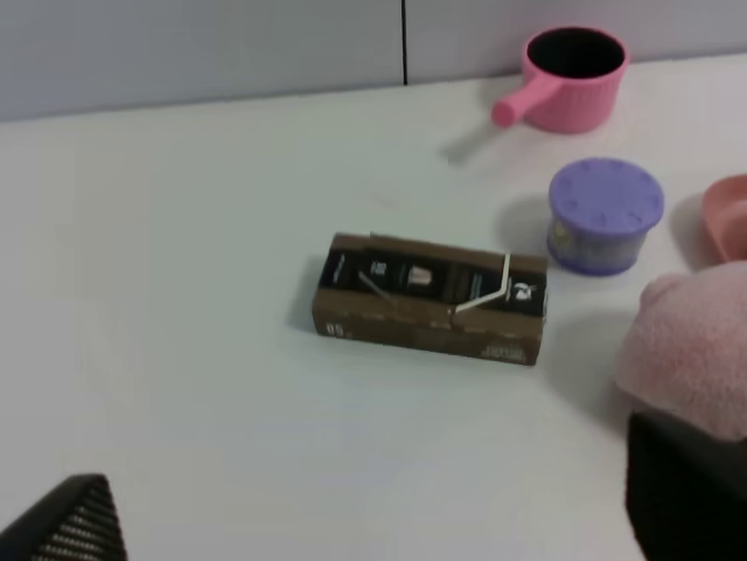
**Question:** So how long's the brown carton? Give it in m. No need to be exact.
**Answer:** 0.16m

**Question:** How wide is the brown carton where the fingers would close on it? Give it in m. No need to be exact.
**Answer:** 0.08m

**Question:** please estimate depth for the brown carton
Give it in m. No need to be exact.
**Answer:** 0.47m

